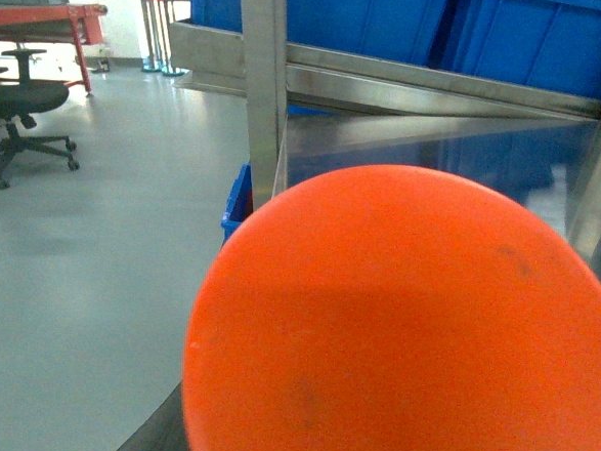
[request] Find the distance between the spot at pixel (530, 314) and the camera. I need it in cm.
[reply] 6.2 centimeters.
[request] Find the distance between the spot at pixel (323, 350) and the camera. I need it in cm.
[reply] 6.3 centimeters.
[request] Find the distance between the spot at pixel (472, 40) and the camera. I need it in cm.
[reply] 71.2 centimeters.
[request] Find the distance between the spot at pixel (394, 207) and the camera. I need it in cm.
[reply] 7.3 centimeters.
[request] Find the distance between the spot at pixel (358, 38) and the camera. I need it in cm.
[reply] 76.5 centimeters.
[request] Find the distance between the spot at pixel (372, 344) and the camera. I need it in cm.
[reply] 6.3 centimeters.
